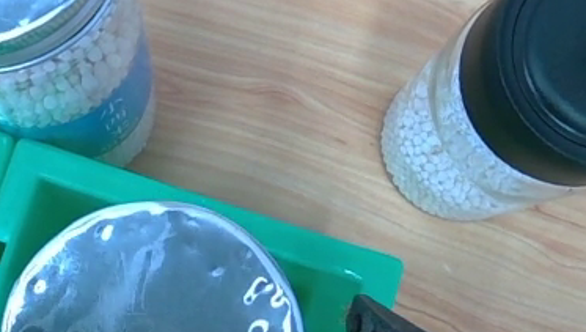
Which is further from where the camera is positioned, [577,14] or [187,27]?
[187,27]

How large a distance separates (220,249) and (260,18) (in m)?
0.189

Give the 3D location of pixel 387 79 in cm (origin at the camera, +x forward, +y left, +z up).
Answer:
(29.6, -3.7, 3.5)

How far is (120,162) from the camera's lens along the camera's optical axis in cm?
25.6

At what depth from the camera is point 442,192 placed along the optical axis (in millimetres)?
255

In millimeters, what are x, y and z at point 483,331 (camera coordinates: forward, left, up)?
(281, -74, -66)

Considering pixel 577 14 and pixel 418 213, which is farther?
pixel 418 213

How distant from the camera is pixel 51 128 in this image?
18.5cm

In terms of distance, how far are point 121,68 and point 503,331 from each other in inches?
7.43

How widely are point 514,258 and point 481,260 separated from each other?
0.013 metres

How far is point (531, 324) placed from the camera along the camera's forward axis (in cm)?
28.4

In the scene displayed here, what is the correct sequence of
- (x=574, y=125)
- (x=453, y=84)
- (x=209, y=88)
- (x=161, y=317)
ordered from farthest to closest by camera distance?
(x=209, y=88), (x=453, y=84), (x=574, y=125), (x=161, y=317)

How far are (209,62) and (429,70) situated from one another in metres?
0.096

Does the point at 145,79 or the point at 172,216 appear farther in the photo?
the point at 145,79

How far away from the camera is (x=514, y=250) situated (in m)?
0.289

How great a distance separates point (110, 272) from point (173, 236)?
0.52 inches

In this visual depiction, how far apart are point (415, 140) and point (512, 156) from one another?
54 mm

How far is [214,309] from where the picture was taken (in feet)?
0.388

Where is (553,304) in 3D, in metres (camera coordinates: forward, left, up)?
(0.287, -0.103, -0.056)

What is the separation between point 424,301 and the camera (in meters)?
0.280

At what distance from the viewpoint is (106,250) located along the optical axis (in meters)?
0.119

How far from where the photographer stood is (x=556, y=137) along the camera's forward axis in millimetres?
184

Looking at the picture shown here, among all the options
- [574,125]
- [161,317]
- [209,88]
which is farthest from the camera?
[209,88]
